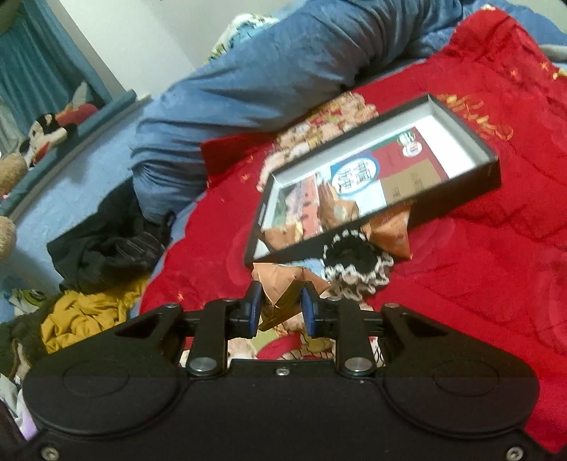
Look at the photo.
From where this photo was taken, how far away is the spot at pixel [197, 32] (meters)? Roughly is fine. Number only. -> 1.13
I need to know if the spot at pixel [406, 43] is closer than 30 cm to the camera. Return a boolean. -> False
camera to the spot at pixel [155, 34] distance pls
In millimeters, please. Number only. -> 1104
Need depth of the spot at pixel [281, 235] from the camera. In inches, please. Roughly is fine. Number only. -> 13
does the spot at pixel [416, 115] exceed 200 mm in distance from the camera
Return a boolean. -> True
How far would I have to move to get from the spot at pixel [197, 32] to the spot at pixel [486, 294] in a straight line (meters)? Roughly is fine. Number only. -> 1.60
